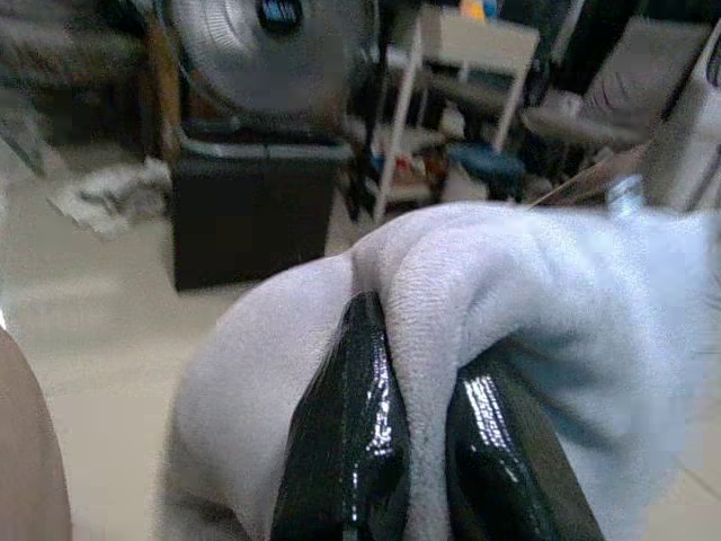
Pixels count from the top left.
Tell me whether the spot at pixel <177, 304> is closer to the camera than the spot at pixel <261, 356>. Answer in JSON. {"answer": false}
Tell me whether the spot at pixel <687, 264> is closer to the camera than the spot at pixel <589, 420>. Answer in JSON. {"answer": false}
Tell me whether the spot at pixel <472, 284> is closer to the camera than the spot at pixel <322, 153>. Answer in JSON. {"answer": true}
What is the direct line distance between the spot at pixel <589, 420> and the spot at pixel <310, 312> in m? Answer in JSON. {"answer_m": 0.065}
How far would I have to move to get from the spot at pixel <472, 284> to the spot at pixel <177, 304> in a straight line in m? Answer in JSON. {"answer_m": 0.988}
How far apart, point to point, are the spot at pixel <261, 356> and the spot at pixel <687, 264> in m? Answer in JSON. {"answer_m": 0.118}
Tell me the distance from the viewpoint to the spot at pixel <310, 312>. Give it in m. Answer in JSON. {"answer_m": 0.110}
